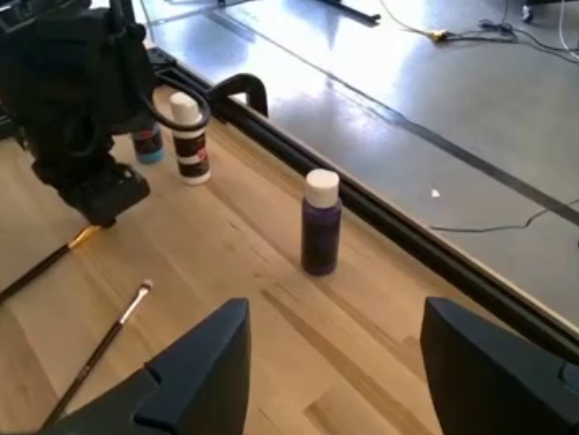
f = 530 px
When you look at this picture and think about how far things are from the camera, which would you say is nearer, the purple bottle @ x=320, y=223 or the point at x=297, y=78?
The purple bottle @ x=320, y=223 is closest.
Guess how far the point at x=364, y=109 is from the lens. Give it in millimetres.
It's 2398 millimetres away.
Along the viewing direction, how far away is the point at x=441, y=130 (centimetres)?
Close to 226.4 centimetres.
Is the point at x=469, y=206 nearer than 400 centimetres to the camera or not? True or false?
True.
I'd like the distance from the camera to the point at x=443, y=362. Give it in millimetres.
It's 91 millimetres away.
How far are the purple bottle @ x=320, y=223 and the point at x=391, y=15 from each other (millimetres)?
It comes to 3135 millimetres.
